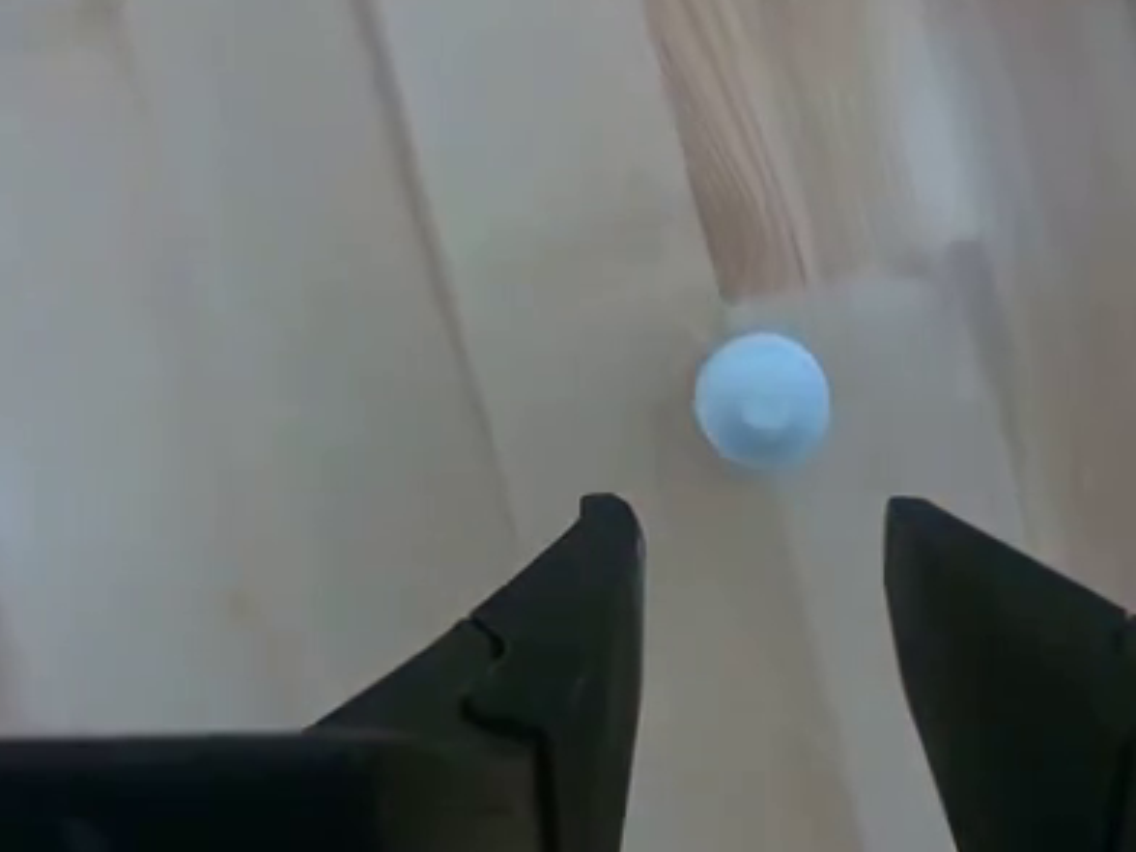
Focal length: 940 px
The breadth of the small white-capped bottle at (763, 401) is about 2.0 cm.
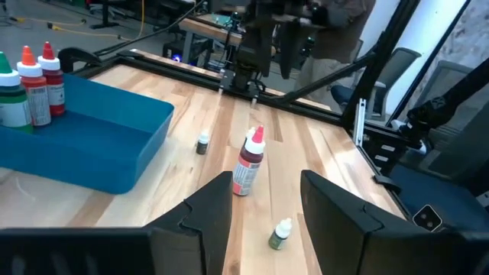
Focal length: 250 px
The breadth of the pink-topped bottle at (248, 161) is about 3.5 cm.
